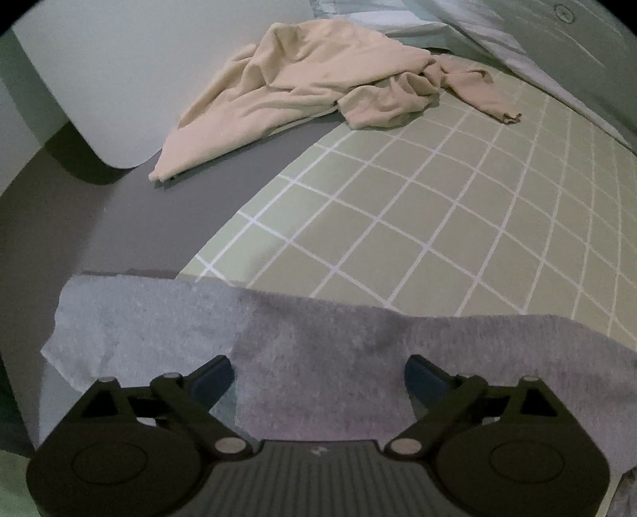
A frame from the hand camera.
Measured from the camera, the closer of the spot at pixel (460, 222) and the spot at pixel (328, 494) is the spot at pixel (328, 494).
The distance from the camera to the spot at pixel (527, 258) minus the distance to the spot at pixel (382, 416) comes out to 2.9 cm.
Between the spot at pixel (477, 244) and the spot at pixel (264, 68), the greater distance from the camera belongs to the spot at pixel (264, 68).
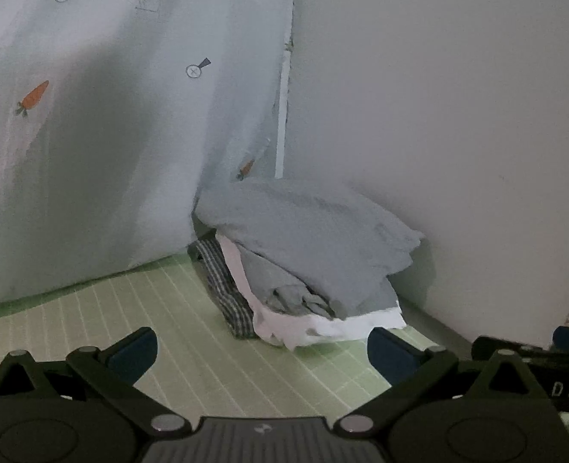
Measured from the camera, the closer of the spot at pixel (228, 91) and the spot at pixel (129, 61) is the spot at pixel (129, 61).
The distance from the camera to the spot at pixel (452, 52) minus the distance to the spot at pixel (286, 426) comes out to 33.8 cm.
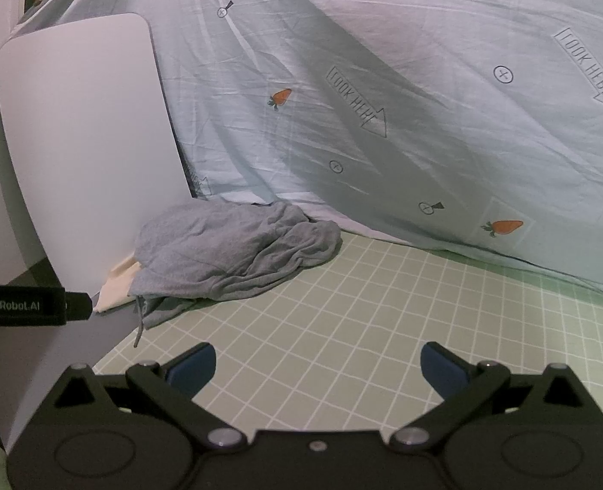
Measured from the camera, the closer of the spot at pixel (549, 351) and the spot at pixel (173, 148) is the spot at pixel (549, 351).
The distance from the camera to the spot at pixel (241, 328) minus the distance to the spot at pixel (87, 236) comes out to -10.4 cm.
